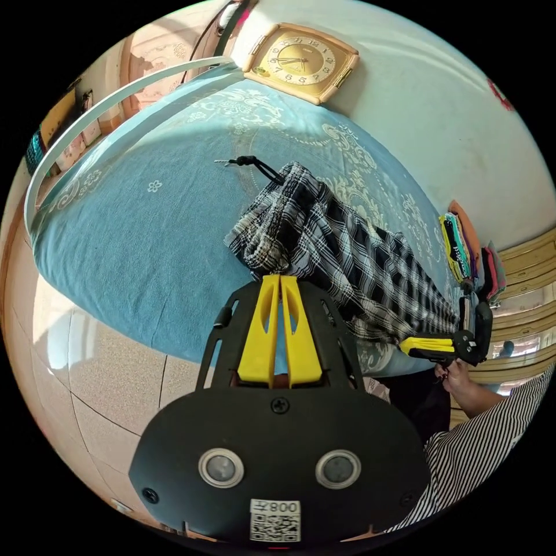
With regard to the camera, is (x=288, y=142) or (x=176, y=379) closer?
(x=288, y=142)

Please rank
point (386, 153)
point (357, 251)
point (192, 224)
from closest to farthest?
point (192, 224) < point (357, 251) < point (386, 153)

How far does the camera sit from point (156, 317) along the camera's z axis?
0.20 meters

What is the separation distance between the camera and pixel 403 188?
25.22 inches

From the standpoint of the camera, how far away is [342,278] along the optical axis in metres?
0.31

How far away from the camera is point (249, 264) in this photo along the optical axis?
9.41 inches

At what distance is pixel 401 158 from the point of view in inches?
28.97

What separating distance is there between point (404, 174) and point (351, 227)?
903 millimetres

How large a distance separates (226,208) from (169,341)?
24.4cm

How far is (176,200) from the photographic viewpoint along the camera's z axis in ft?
0.78

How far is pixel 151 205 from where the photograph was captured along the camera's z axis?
0.22 metres

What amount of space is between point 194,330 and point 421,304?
0.69m

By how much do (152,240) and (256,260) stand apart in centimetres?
18.1

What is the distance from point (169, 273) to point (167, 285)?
1.9 cm

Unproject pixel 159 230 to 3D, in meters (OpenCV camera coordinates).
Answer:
(-0.201, -0.088, 0.219)

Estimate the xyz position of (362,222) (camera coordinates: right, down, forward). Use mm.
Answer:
(212, -158, 377)

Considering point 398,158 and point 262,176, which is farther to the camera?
point 398,158

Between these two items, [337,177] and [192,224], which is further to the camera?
[337,177]

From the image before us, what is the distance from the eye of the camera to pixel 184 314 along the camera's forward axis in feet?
0.71

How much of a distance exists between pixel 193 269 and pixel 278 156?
13.91 inches

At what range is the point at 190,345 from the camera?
219 mm

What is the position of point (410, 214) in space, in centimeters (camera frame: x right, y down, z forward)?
(61.4, -32.7, 59.1)

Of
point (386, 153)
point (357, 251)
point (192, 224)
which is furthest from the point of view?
point (386, 153)
